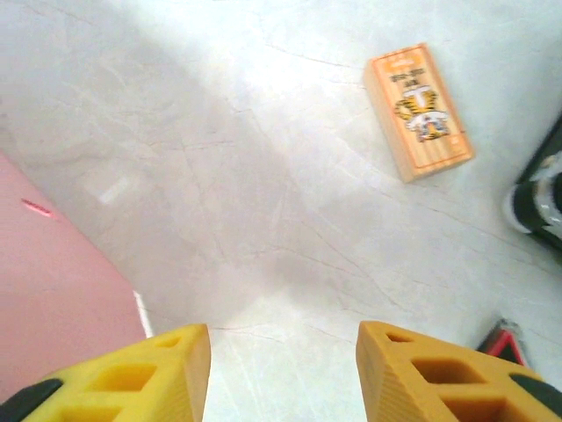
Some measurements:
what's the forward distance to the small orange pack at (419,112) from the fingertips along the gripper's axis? 92 mm
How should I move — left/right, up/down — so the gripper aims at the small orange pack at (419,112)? 63 mm to the right / 44 mm up
